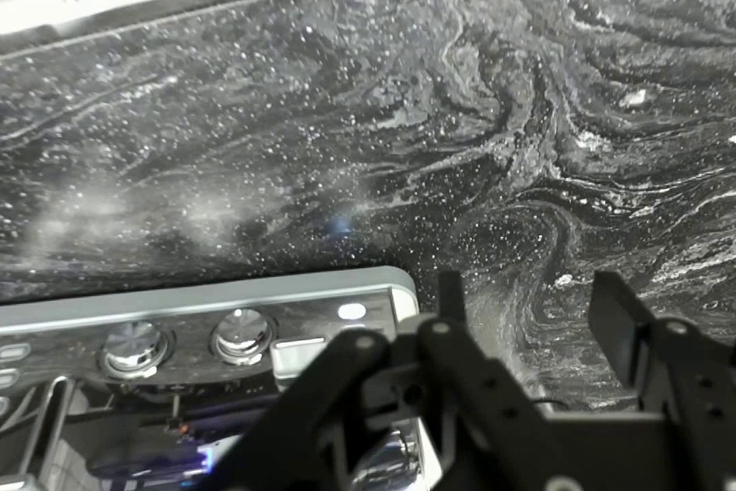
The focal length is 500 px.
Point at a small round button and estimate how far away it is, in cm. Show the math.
Location: (242, 333)
Opposite edges: (227, 362), (255, 310)
Apparent size = √((255 − 227)² + (362 − 310)²) = 59 px
Actual size ≈ 3.3 cm
Depth = focal length × actual size / apparent size = 500 × 3.3 / 59 = 28.0 cm
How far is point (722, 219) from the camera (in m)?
0.400
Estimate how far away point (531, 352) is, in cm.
46.7
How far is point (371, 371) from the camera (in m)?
0.109
